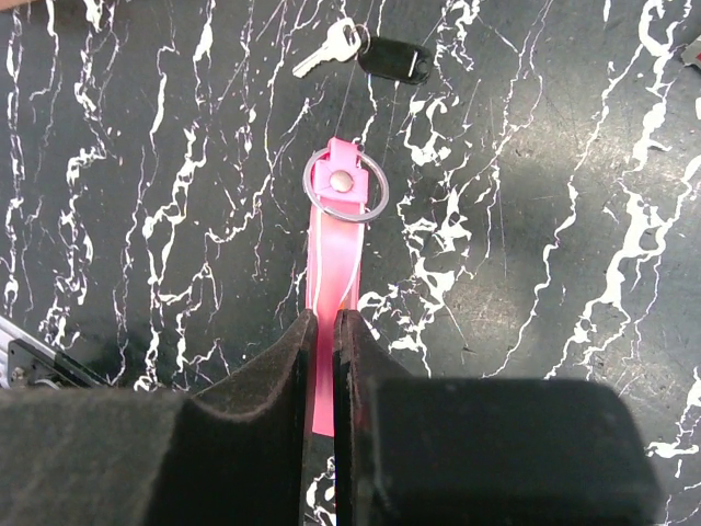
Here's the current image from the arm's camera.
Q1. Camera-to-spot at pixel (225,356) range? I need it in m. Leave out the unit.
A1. 0.374

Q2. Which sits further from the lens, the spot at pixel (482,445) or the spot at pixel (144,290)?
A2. spot at pixel (144,290)

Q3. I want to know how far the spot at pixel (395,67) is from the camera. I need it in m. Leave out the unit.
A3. 0.267

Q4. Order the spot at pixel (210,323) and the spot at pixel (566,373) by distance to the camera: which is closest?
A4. spot at pixel (566,373)

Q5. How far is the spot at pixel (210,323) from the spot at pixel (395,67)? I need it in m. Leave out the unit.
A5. 0.252

